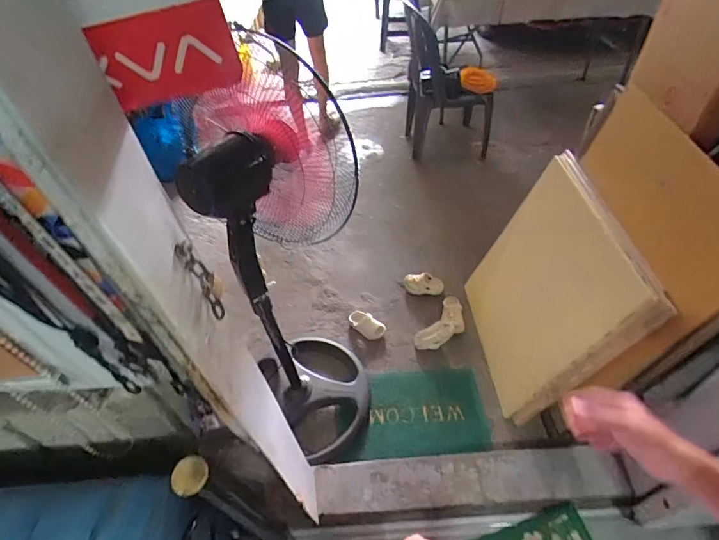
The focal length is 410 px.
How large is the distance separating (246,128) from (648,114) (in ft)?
3.586

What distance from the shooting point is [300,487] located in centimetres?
122.3

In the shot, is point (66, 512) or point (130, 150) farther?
point (66, 512)

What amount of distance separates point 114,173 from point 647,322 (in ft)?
3.608

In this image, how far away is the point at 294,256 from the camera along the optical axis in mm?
1981

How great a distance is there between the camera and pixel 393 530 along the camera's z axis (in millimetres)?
1235

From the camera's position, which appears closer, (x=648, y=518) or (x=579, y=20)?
(x=648, y=518)

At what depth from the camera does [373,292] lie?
1.946 m

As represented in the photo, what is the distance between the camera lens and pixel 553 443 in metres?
1.320

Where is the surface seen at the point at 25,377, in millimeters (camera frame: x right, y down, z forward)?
(-465, 150, 574)

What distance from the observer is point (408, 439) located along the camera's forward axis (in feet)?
4.674

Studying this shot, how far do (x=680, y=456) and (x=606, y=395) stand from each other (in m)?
0.098

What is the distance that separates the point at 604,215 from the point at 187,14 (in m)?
1.182

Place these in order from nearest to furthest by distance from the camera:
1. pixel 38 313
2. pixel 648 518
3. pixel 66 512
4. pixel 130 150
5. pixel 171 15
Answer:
1. pixel 171 15
2. pixel 130 150
3. pixel 38 313
4. pixel 66 512
5. pixel 648 518

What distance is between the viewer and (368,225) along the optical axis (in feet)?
7.158

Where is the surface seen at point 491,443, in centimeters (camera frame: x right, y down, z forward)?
(43.4, 57.1, 135.7)

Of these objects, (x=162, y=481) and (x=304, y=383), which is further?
(x=304, y=383)

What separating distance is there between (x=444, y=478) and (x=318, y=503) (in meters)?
0.382

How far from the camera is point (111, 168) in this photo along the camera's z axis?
37.9cm

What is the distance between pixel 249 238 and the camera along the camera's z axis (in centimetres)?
96.3

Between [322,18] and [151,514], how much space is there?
8.486ft

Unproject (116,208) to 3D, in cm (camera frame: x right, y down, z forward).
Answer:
(-22.2, -5.6, 37.7)

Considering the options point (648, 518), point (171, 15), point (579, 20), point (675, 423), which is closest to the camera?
point (171, 15)
